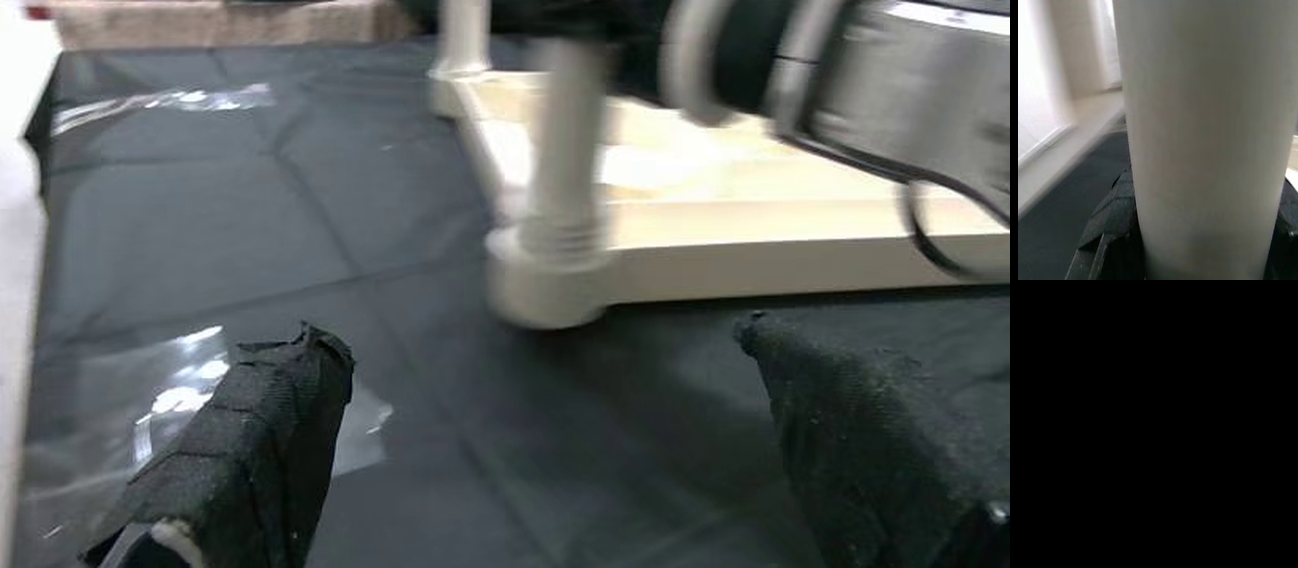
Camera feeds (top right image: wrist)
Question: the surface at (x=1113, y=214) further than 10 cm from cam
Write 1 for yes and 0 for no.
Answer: 0

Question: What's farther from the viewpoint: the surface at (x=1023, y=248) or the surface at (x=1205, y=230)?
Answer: The surface at (x=1023, y=248).

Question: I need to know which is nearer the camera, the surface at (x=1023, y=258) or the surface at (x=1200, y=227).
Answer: The surface at (x=1200, y=227).

